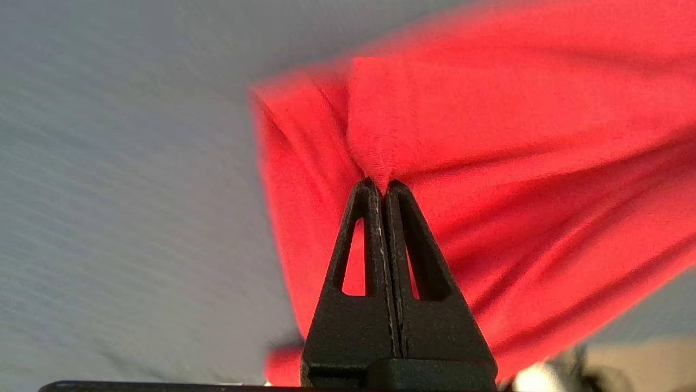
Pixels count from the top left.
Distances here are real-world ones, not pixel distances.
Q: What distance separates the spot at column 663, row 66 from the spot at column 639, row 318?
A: Approximately 13.1 cm.
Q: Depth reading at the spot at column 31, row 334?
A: About 18.0 cm.
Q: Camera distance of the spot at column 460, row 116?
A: Depth: 13.5 cm.
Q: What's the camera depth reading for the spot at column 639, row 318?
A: Its depth is about 18.7 cm.
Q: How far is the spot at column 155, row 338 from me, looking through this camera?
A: Looks like 18.5 cm.
